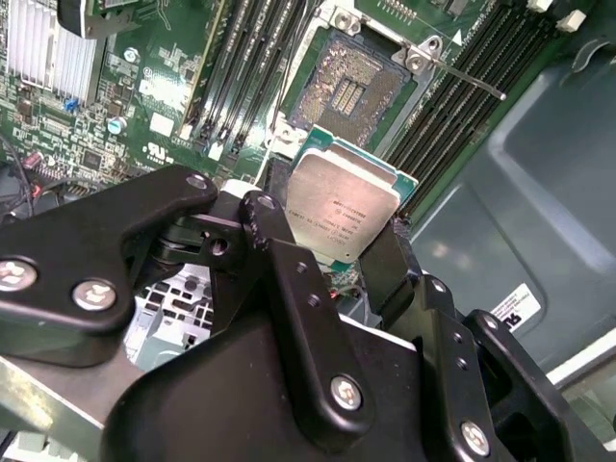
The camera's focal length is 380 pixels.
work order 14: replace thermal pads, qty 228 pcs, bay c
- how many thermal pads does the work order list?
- the work order lists 228 pcs.
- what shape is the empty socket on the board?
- it's rectangular, with a smaller rectangle in the middle.
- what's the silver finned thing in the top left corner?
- a heatsink
- Please determine how far apart the cpu at (344, 205) and the surface at (129, 404) are.
- Around 10.5 centimetres, point to point.
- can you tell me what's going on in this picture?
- a black robotic gripper is holding a processor near an open socket on a green circuit board inside a computer case.
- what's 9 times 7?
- it's 63
- Estimate depth: the surface at (129, 404).
- 5.3 centimetres from the camera.
